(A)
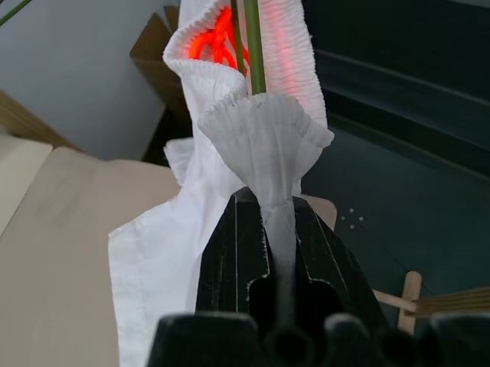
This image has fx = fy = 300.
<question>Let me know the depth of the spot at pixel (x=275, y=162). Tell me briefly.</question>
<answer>It's about 7.6 cm away.</answer>
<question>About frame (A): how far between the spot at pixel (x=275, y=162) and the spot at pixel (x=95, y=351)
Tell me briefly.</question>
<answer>Approximately 33.6 cm.</answer>
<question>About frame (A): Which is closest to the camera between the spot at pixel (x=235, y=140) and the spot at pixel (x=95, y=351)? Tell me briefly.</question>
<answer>Going with the spot at pixel (x=235, y=140).</answer>
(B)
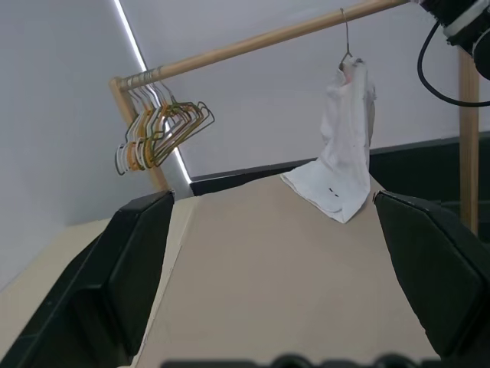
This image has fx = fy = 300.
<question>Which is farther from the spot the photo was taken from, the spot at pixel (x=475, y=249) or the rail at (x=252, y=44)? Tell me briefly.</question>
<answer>the rail at (x=252, y=44)</answer>
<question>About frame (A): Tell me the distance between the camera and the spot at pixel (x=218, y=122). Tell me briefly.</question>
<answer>Estimated at 8.0 cm.</answer>
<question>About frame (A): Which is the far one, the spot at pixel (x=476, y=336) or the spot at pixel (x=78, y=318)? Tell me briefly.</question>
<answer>The spot at pixel (x=78, y=318) is the more distant one.</answer>
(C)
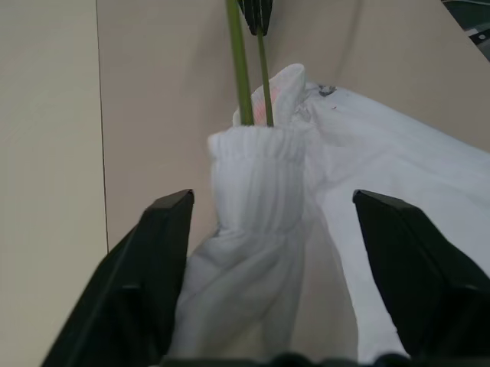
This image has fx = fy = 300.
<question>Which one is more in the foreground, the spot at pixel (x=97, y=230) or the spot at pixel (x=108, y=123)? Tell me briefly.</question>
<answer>The nearer one is the spot at pixel (x=97, y=230).</answer>
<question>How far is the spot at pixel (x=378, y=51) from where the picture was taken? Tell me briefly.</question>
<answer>Maybe 27.6 cm.</answer>
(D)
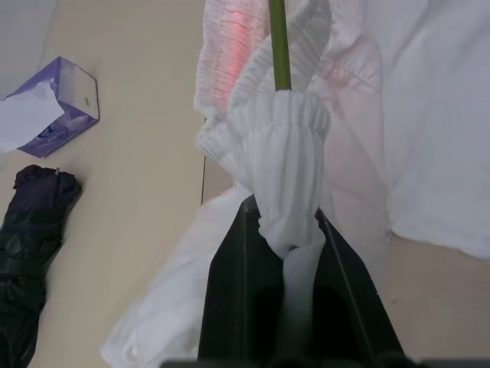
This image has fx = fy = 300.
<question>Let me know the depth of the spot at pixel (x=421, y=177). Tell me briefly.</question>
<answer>21.0 cm from the camera.</answer>
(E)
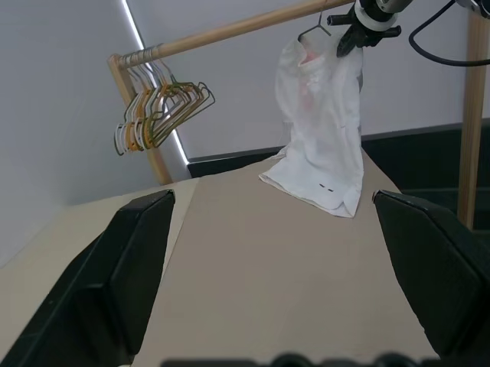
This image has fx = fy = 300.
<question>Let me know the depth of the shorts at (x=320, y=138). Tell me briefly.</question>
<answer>I'd say 61.2 cm.</answer>
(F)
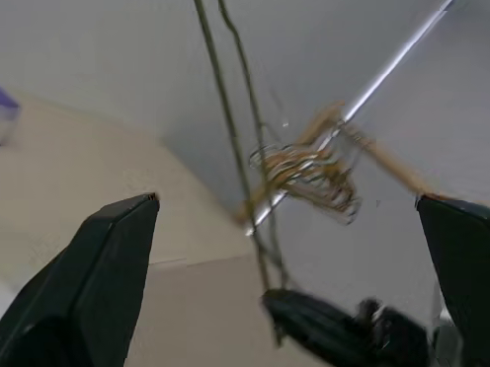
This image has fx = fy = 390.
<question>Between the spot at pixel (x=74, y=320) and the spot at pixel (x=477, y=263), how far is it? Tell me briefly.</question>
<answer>About 7.7 cm, straight-line.</answer>
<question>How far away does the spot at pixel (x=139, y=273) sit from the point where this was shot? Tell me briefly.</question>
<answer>Maybe 9.1 cm.</answer>
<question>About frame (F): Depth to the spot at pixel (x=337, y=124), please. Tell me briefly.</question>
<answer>Its depth is about 83.1 cm.</answer>
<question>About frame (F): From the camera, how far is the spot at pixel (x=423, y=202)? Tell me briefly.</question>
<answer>10.4 cm, roughly.</answer>
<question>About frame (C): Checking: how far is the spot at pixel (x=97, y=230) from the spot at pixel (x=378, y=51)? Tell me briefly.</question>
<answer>Looks like 31.1 cm.</answer>
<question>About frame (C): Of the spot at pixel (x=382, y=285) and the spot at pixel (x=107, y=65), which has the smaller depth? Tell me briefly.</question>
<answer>That would be the spot at pixel (x=382, y=285).</answer>
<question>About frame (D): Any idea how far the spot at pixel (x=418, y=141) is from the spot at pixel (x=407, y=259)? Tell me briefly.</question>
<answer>Best guess: 8.7 cm.</answer>
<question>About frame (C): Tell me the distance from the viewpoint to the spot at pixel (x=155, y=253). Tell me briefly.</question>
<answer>6.7 cm.</answer>
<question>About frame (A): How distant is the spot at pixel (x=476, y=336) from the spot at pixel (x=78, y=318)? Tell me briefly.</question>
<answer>About 37.6 cm apart.</answer>
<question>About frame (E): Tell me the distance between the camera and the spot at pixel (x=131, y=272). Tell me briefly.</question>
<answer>About 6.7 cm from the camera.</answer>
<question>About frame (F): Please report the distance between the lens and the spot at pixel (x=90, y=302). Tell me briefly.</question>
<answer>I'd estimate 6.3 cm.</answer>
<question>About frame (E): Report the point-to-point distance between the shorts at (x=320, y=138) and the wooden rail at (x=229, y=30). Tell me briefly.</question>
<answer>I get 30.7 cm.</answer>
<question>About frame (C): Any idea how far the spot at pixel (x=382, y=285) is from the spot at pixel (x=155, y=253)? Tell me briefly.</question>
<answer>I'd say 6.2 cm.</answer>
